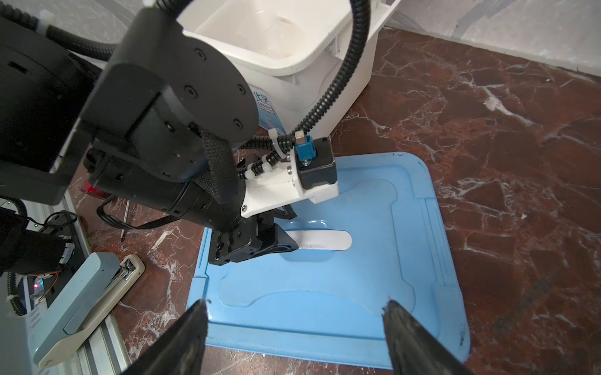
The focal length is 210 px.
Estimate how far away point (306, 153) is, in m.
0.167
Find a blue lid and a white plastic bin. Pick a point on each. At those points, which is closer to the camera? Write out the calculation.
Blue lid: at (297, 303), depth ~ 26.1 cm
White plastic bin: at (282, 41), depth ~ 45.0 cm
Depths: 26.1 < 45.0
Answer: blue lid
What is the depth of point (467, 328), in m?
0.209
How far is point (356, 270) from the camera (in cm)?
26.0
